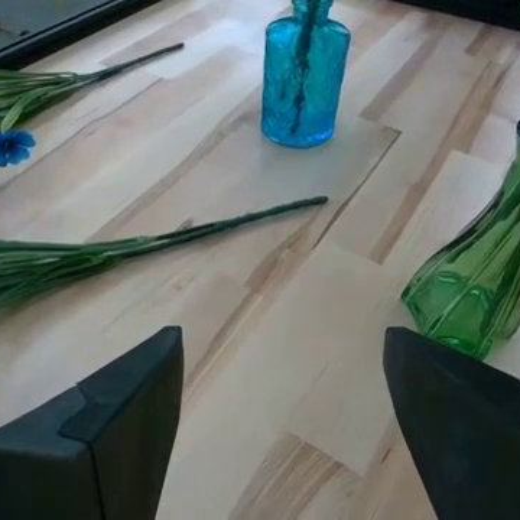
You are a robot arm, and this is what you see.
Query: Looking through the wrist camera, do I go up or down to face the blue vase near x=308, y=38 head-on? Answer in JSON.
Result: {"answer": "up"}
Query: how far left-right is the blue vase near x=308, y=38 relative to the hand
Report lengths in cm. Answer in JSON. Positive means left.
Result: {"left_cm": -3.5}
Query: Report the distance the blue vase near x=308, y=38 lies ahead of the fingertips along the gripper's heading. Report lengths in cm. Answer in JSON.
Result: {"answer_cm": 27.3}
